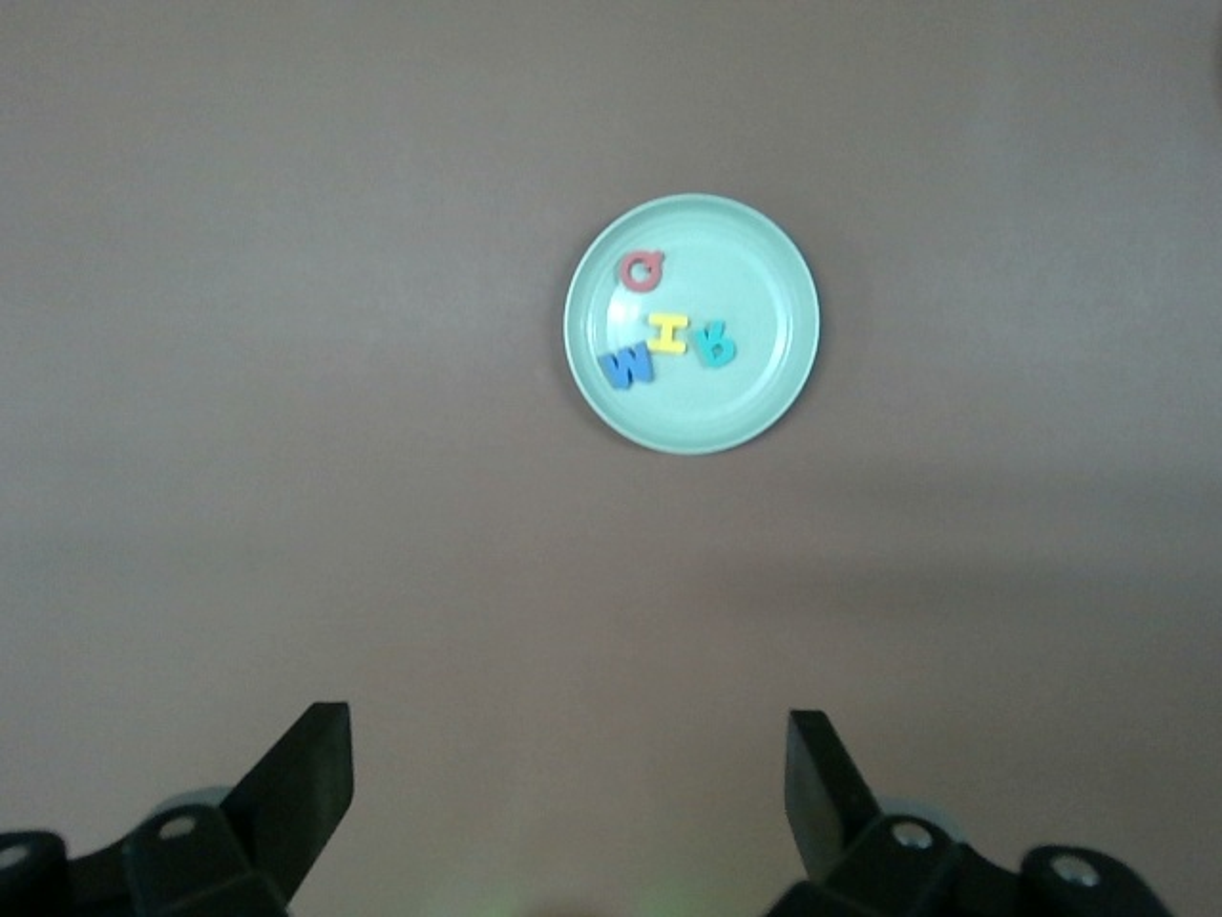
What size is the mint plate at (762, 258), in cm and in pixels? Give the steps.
True span ≈ 20.1 cm
Edge pixels: (692, 193), (692, 453)
Span in the image = 453 − 193 = 260 px
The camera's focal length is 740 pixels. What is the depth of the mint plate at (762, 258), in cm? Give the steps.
Depth = focal length × true span ÷ span in the image = 740 × 20.1 ÷ 260 = 57.2 cm
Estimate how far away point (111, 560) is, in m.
0.661
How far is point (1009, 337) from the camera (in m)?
0.589
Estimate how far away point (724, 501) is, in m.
0.621
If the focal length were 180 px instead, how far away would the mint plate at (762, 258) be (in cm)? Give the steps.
Depth = focal length × true span ÷ span in the image = 180 × 20.1 ÷ 260 = 13.9 cm
